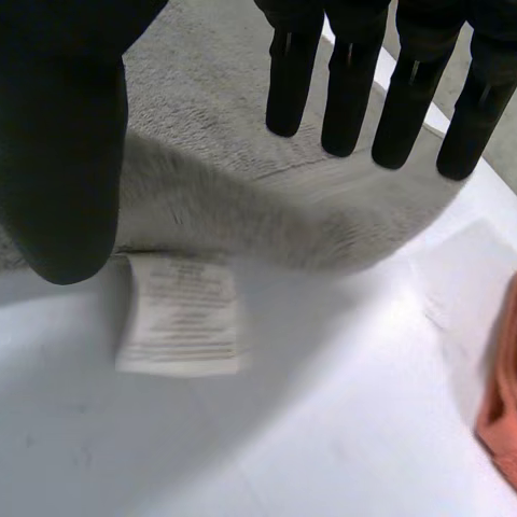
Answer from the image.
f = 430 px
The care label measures 42 mm across.
